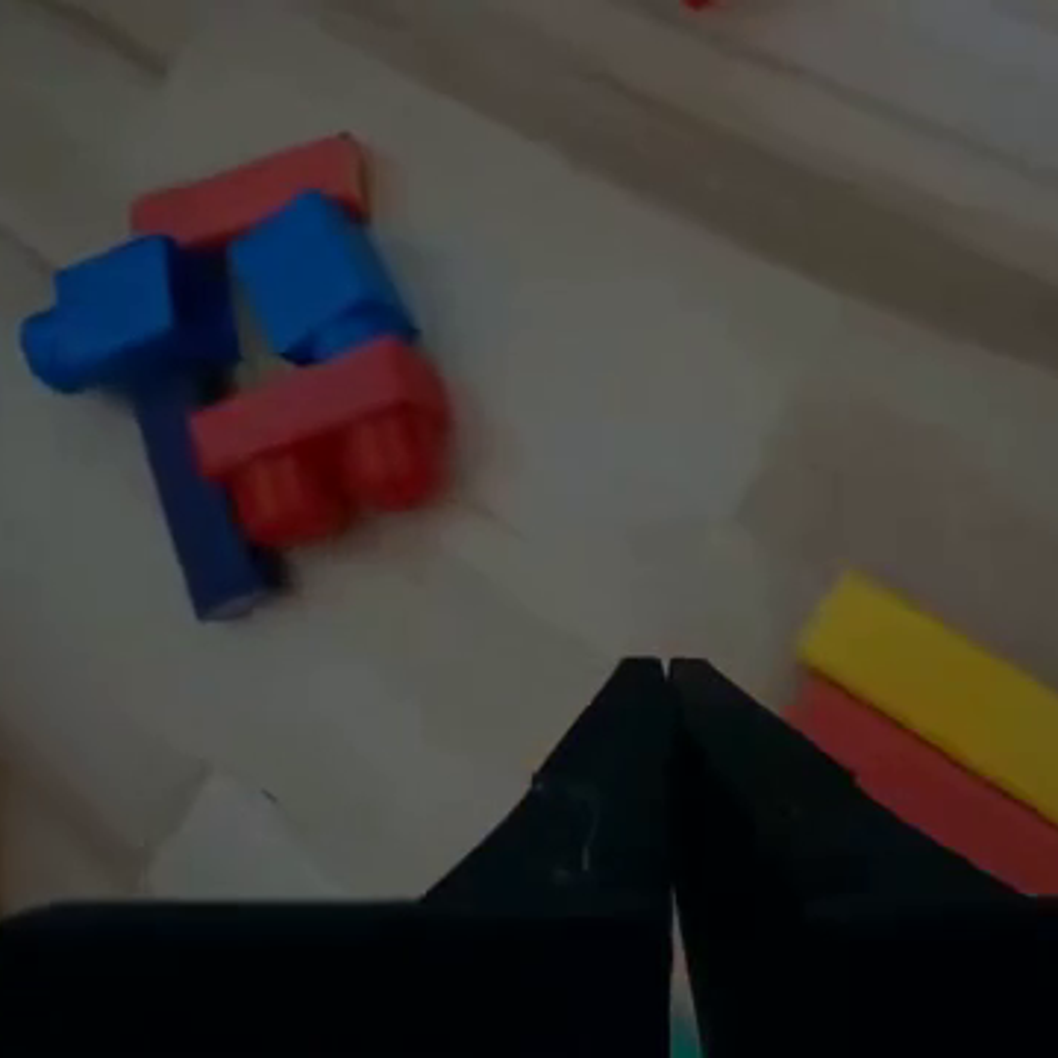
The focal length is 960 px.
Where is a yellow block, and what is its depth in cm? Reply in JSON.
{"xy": [983, 709], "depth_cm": 21.3}
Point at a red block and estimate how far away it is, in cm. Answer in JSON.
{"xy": [204, 210], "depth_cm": 29.1}
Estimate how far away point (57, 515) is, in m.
0.308
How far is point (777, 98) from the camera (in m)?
0.262
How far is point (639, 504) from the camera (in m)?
0.256
